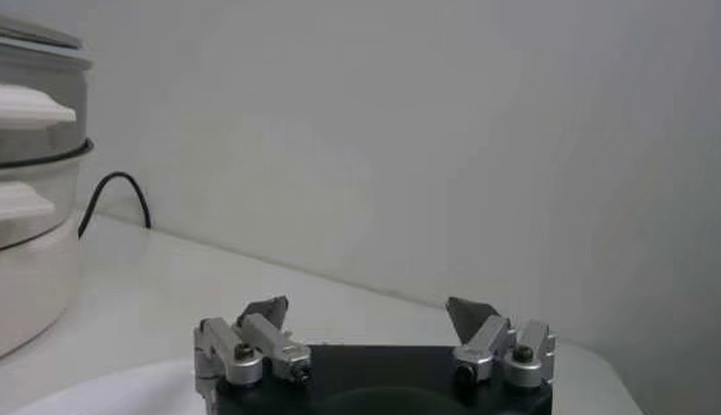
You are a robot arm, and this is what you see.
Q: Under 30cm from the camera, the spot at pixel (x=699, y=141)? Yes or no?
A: No
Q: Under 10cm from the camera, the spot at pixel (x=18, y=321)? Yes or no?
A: No
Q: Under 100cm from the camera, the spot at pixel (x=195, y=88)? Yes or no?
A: Yes
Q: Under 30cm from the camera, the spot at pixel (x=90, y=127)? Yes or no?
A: No
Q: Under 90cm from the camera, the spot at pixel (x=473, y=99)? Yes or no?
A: Yes
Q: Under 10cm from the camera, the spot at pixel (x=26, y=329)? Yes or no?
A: No
